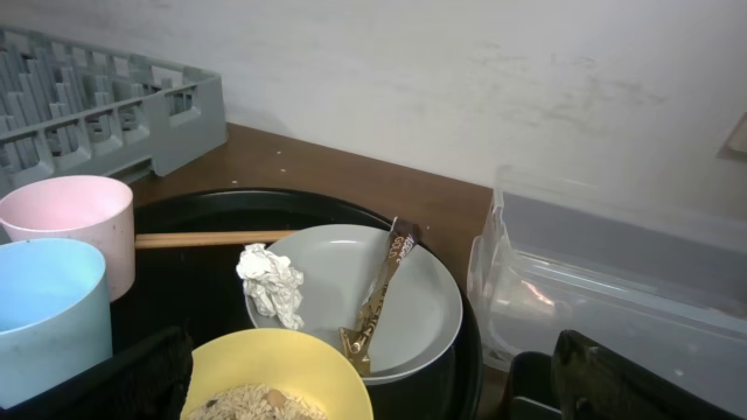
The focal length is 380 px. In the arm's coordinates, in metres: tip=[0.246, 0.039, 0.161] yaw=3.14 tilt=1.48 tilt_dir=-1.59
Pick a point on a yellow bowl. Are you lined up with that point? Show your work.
Yellow bowl: at (271, 342)
Going straight down, the gripper lands: below the image
Gap right in the image ≈ -0.045 m
Gap up in the image ≈ 0.102 m
Image right, in the arm's axes = (cos(yaw), sin(yaw)) = (cos(3.14), sin(3.14)) = (-1.000, 0.002)
Image up, in the arm's axes = (-sin(yaw), cos(yaw)) = (-0.002, -1.000)
Move = gap right × image right + gap up × image up = -0.045 × (-1.000, 0.002) + 0.102 × (-0.002, -1.000) = (0.045, -0.102) m
Goal = tip + move = (0.246, 0.039) + (0.045, -0.102) = (0.291, -0.063) m
Distance to move = √(0.045² + (-0.102)²) = 0.111 m
Lined up (within 0.02 m)? 0.111 ≥ 0.02, so no
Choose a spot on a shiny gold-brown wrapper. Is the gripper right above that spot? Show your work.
Shiny gold-brown wrapper: at (381, 289)
Going straight down, the gripper lands: below the image
Gap right in the image ≈ 0.030 m
Gap up in the image ≈ 0.182 m
Image right, in the arm's axes = (cos(yaw), sin(yaw)) = (cos(3.14), sin(3.14)) = (-1.000, 0.002)
Image up, in the arm's axes = (-sin(yaw), cos(yaw)) = (-0.002, -1.000)
Move = gap right × image right + gap up × image up = 0.030 × (-1.000, 0.002) + 0.182 × (-0.002, -1.000) = (-0.030, -0.182) m
Goal = tip + move = (0.246, 0.039) + (-0.030, -0.182) = (0.216, -0.143) m
Distance to move = √((-0.030)² + (-0.182)²) = 0.184 m
Lined up (within 0.02 m)? 0.184 ≥ 0.02, so no
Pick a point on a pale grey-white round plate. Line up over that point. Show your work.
Pale grey-white round plate: at (333, 259)
Going straight down, the gripper lands: below the image
Gap right in the image ≈ -0.014 m
Gap up in the image ≈ 0.243 m
Image right, in the arm's axes = (cos(yaw), sin(yaw)) = (cos(3.14), sin(3.14)) = (-1.000, 0.002)
Image up, in the arm's axes = (-sin(yaw), cos(yaw)) = (-0.002, -1.000)
Move = gap right × image right + gap up × image up = -0.014 × (-1.000, 0.002) + 0.243 × (-0.002, -1.000) = (0.014, -0.243) m
Goal = tip + move = (0.246, 0.039) + (0.014, -0.243) = (0.260, -0.204) m
Distance to move = √(0.014² + (-0.243)²) = 0.243 m
Lined up before the move (within 0.02 m)? 0.243 ≥ 0.02, so no
